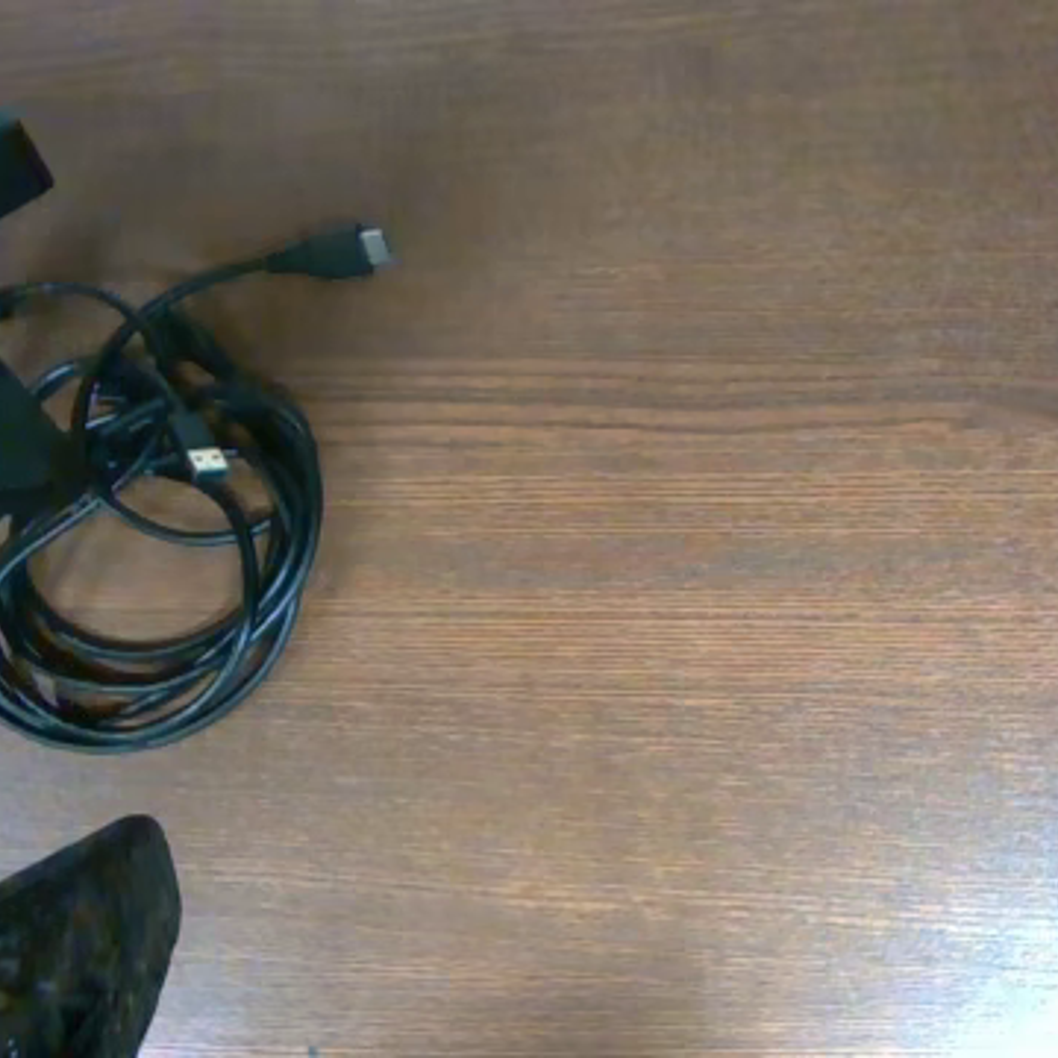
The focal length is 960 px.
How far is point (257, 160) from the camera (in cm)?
41.7
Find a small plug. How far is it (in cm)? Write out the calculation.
Position in the image: (339, 254)
Edges: (270, 273), (387, 243)
Size in pixels = √((387 - 270)² + (273 - 243)²) = 121 px
Physical size ≈ 5.2 cm
Distance = focal length · physical size / size in pixels = 960 · 5.2 / 121 = 41.3 cm
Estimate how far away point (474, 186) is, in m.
0.40
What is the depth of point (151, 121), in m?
0.43
